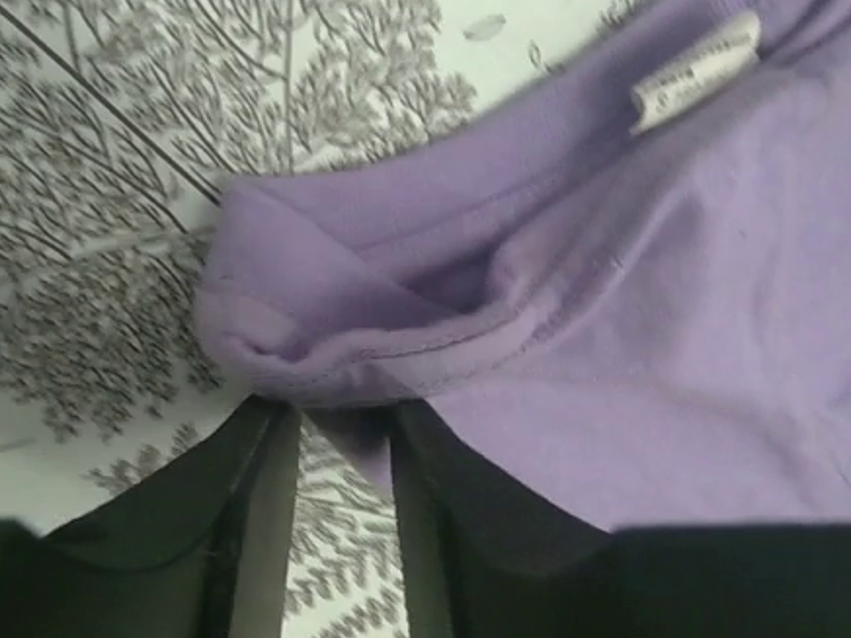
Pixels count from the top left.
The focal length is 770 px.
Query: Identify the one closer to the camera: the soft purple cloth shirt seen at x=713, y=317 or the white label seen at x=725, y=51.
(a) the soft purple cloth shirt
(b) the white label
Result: b
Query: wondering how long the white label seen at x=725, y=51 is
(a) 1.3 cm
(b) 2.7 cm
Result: b
